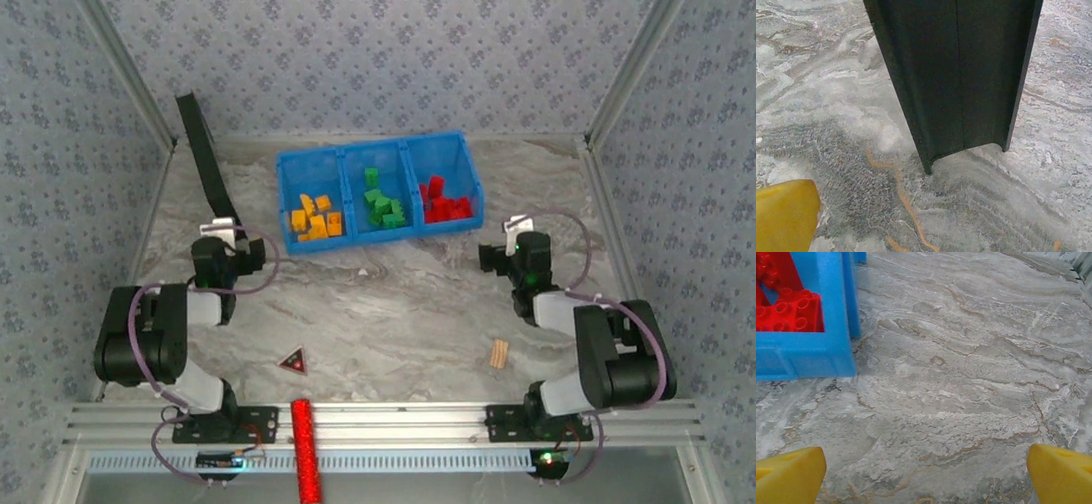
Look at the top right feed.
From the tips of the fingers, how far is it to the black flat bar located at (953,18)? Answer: About 5.3 cm.
